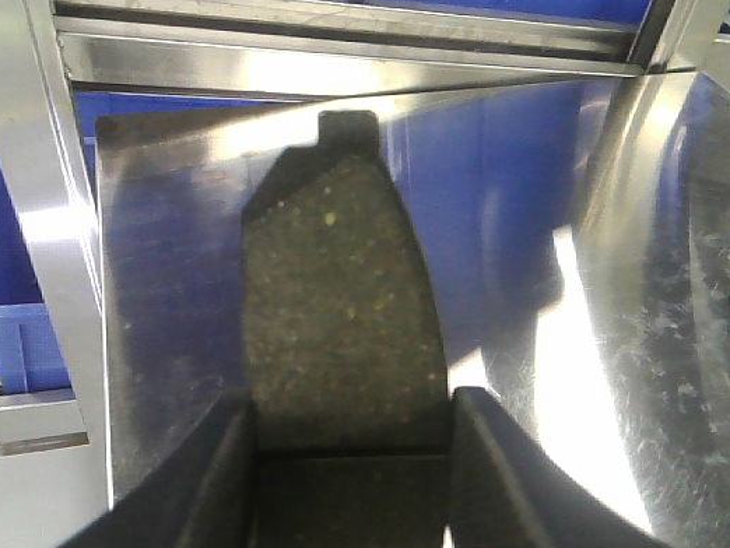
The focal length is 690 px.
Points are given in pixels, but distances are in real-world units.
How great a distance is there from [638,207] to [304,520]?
49.9 centimetres

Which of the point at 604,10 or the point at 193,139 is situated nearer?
the point at 193,139

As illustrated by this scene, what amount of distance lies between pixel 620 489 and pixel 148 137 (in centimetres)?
42.0

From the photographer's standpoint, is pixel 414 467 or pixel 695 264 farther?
pixel 695 264

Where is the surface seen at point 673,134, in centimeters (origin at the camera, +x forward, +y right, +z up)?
(64.2, 28.4, 12.8)

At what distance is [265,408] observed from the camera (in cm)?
11.3

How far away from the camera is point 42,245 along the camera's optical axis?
2.024 ft

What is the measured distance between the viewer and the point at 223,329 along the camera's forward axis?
41.3 cm

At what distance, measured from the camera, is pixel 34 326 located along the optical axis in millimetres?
806

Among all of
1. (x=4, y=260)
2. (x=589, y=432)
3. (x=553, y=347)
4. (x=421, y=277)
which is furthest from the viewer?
(x=4, y=260)

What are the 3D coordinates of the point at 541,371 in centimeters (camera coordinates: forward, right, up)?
(41.8, 10.6, -5.8)

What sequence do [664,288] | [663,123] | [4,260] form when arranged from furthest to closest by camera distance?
[4,260] > [663,123] > [664,288]

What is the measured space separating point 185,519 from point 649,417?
1.236 ft

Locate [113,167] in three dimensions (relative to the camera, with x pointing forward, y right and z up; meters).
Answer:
(0.517, -0.189, 0.081)

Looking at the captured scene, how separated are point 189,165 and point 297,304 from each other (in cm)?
44.2

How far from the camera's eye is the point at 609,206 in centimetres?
55.0

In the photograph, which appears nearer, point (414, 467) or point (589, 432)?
point (414, 467)

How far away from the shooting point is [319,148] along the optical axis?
116 mm

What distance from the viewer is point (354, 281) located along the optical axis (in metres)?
0.11

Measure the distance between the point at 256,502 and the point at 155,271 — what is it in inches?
13.80

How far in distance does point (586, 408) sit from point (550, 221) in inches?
6.78

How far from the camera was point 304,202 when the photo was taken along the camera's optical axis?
115mm

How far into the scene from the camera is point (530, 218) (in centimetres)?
52.6
